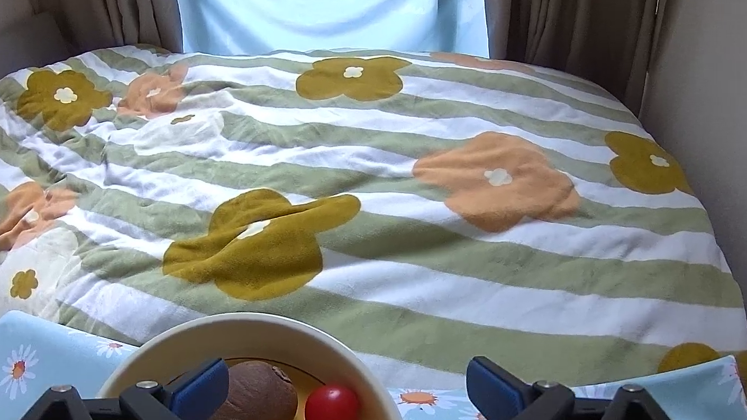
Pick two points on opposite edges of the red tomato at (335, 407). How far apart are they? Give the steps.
Real size ≈ 3.0 cm
Opposite edges: (305, 402), (358, 412)
Size in the image = √((358 - 305)² + (412 - 402)²) = 54 px
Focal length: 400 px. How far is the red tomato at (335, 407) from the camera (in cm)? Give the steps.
Depth = focal length · real size / size in the image = 400 · 3.0 / 54 = 22.2 cm
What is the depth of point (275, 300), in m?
0.51
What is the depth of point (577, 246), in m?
0.52
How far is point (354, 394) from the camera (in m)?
0.21
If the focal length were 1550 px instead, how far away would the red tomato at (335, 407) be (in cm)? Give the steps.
Depth = focal length · real size / size in the image = 1550 · 3.0 / 54 = 86.1 cm
